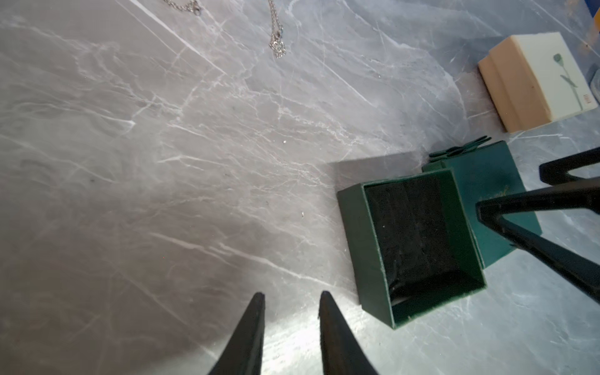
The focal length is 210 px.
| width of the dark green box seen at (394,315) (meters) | 0.086 |
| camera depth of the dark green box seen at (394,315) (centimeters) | 12.9 |
